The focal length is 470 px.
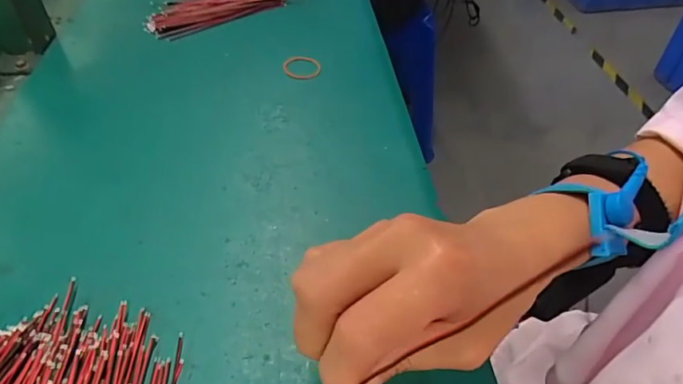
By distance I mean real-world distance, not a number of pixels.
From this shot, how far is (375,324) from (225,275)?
0.138 metres

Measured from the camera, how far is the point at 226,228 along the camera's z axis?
285 millimetres

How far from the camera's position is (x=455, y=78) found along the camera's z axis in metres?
1.494

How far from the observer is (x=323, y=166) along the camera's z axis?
1.057 feet

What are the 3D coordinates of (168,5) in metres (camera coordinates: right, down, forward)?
(-0.179, -0.193, 0.485)

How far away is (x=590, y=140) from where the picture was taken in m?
1.519

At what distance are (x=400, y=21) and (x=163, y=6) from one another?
799mm

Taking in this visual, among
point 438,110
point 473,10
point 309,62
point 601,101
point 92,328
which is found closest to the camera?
point 92,328

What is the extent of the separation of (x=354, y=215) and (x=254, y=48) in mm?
215

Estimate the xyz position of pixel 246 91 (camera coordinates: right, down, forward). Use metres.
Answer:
(-0.076, -0.081, 0.375)

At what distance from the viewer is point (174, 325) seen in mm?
239

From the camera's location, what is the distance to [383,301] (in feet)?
0.490

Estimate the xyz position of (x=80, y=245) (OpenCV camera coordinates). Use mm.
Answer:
(-154, 32, 276)

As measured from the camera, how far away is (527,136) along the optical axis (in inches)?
60.66

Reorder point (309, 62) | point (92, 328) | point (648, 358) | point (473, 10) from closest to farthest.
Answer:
1. point (648, 358)
2. point (92, 328)
3. point (309, 62)
4. point (473, 10)

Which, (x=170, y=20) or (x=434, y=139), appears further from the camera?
(x=434, y=139)

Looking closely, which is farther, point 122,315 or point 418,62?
point 418,62

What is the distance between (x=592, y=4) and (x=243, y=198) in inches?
91.72

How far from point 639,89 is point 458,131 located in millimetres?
786

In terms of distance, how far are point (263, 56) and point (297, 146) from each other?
126mm

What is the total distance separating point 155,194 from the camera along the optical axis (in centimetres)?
30.5

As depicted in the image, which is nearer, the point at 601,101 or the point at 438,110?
the point at 438,110

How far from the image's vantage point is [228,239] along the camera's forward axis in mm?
280
